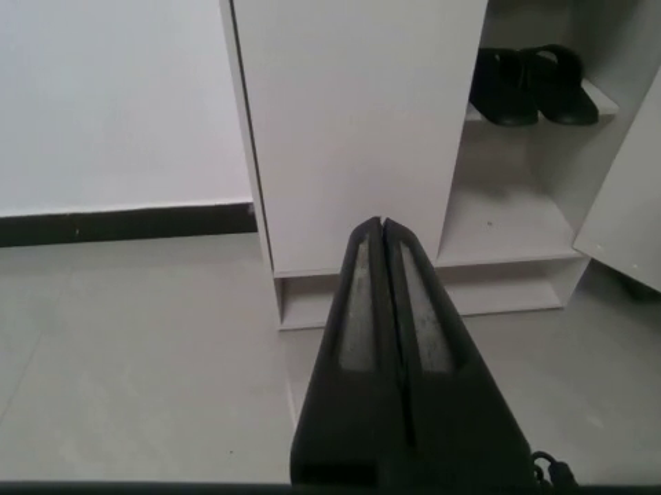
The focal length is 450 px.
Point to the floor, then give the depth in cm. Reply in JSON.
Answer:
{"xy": [113, 359], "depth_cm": 78.6}

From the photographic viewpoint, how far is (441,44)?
1.578ft

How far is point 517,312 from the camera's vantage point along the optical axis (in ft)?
2.78

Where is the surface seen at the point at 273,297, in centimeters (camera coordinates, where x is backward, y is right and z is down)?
(-73.1, -9.2, 8.1)

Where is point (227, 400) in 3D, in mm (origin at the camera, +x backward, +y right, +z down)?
(-736, -167, 251)

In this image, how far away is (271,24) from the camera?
17.55 inches

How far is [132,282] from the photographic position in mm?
898

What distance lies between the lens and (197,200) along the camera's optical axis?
93.1 centimetres

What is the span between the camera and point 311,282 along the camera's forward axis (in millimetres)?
868

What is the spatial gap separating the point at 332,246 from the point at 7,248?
0.75 metres

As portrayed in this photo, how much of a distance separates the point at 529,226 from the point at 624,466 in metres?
0.41

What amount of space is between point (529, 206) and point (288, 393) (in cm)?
54.7

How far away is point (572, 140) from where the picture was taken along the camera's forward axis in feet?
2.44

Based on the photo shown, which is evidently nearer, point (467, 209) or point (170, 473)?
point (170, 473)

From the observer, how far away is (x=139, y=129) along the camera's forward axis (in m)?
0.82

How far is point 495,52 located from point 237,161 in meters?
0.49
